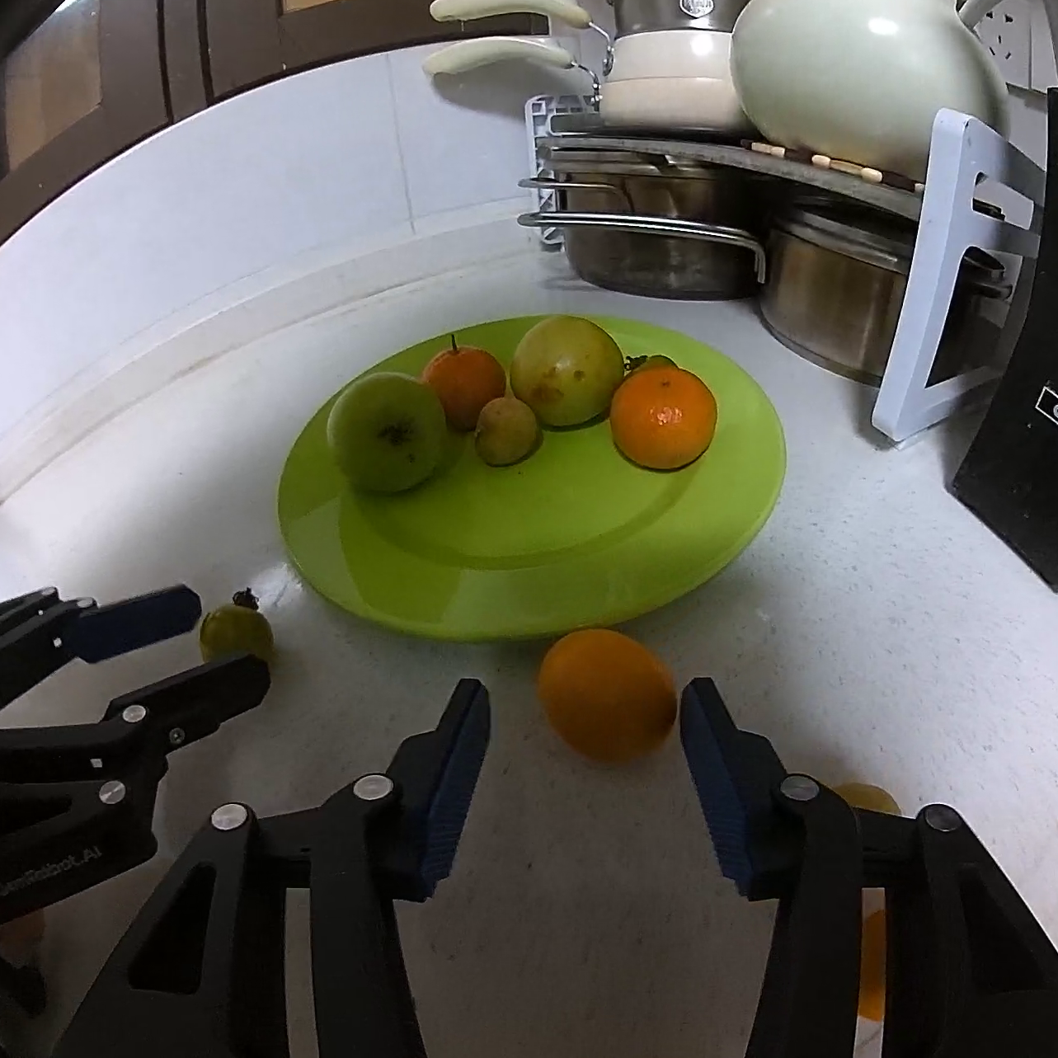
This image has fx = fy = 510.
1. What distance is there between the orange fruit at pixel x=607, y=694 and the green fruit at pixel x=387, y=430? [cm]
13cm.
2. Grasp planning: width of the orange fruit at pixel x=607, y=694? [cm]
3cm.
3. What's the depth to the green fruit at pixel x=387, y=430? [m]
0.18m.
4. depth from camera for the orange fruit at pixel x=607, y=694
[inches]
5in.
